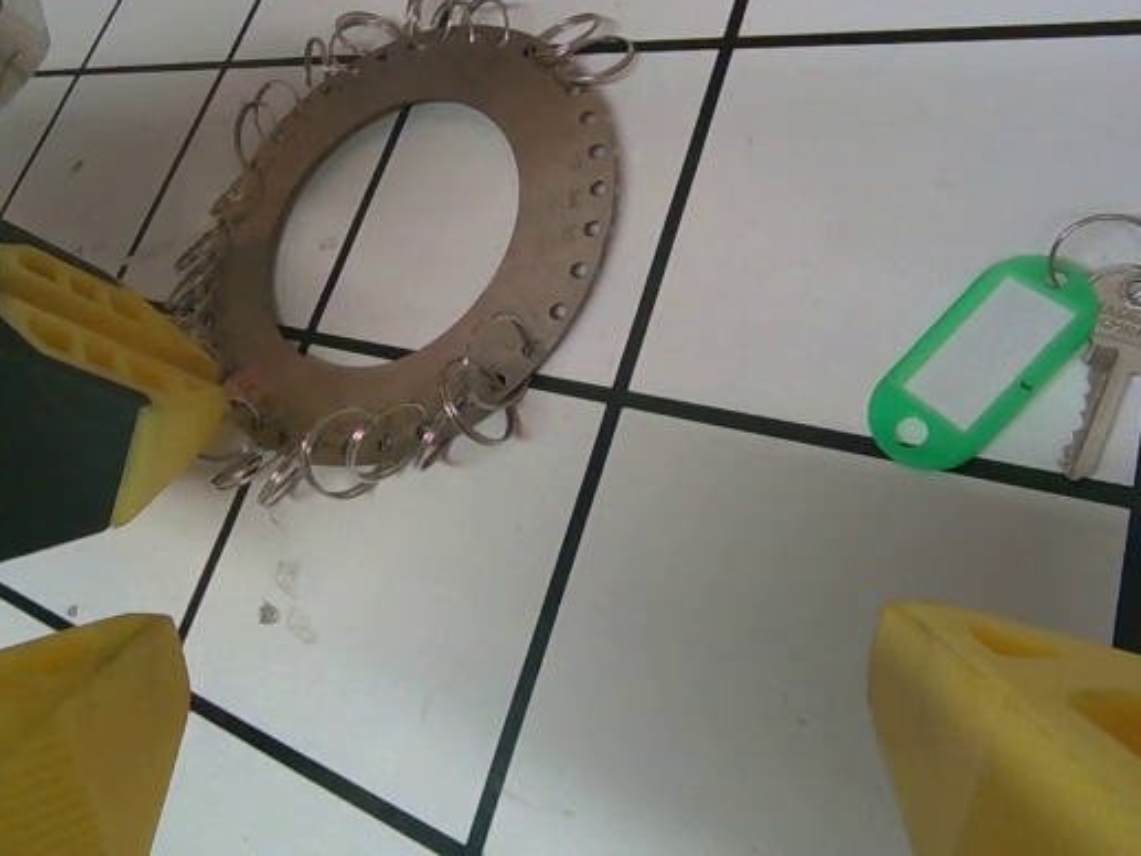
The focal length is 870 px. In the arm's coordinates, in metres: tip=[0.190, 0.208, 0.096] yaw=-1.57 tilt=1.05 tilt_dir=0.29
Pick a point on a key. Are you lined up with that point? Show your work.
Key: at (1124, 349)
Where the gripper would land if it went straight down: (736, 727)
Offset right in the picture: about 0.080 m
Offset up in the picture: about 0.057 m
Picture right, in the arm's axes = (cos(yaw), sin(yaw)) = (cos(-1.57), sin(-1.57)) = (0.001, -1.000)
Picture up, in the arm's axes = (-sin(yaw), cos(yaw)) = (1.000, 0.001)
Move = offset right * picture right + offset up * picture up = 0.080 * (0.001, -1.000) + 0.057 * (1.000, 0.001) = (0.057, -0.080) m
Goal = tip + move = (0.190, 0.208) + (0.057, -0.080) = (0.247, 0.128) m
Length of the move = sqrt(0.057^2 + (-0.080)^2) = 0.098 m
Lined up (within 0.02 m)? 0.098 >= 0.02, so no
